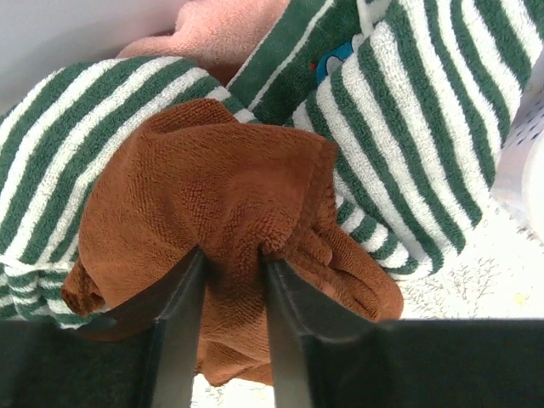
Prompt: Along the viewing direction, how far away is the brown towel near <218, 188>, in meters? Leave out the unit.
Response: 0.14

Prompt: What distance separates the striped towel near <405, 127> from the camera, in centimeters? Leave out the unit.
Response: 18

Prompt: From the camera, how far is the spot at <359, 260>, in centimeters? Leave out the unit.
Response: 20

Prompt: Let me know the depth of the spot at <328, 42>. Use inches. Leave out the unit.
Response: 7

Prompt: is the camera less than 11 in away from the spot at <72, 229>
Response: yes

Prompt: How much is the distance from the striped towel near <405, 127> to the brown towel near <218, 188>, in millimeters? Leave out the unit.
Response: 98

